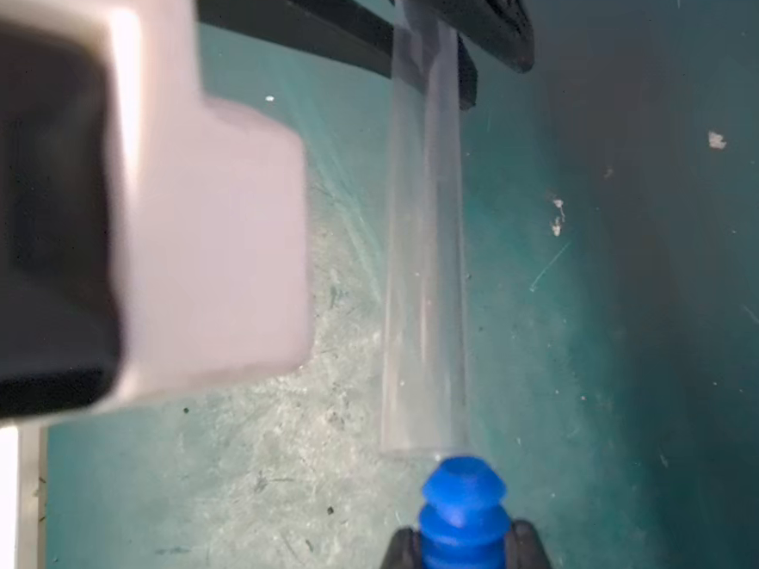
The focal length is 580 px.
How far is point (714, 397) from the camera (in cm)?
18.7
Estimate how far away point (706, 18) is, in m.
0.219
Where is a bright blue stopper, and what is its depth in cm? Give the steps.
Pixel: (461, 557)
Opposite edges: (422, 545), (504, 554)
Apparent span = sqrt((504 - 422)^2 + (554 - 545)^2) = 82 px
Actual span: about 1.2 cm
Distance from the camera = focal length * actual span / apparent span = 580 * 1.2 / 82 = 8.5 cm
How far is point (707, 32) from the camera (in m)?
0.217
